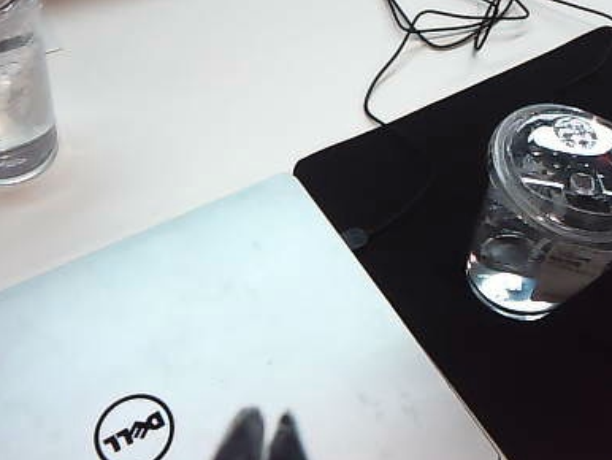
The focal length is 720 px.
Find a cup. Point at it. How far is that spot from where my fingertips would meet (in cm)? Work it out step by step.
Where the fingertips would meet: at (268, 439), depth ≈ 9.5 cm
Cup: at (562, 208), depth ≈ 37.9 cm
Ahead = object depth − fingertip depth = 37.9 − 9.5 = 28.4 cm
Right of the fingertips ≈ 12.7 cm
Down from the fingertips ≈ -0.8 cm
Distance = √(ahead² + right² + down²) = √(28.4² + 12.7² + (-0.8)²) = 31.1 cm
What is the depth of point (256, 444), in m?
0.38
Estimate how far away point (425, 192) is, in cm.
52.6
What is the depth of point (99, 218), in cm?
48.5
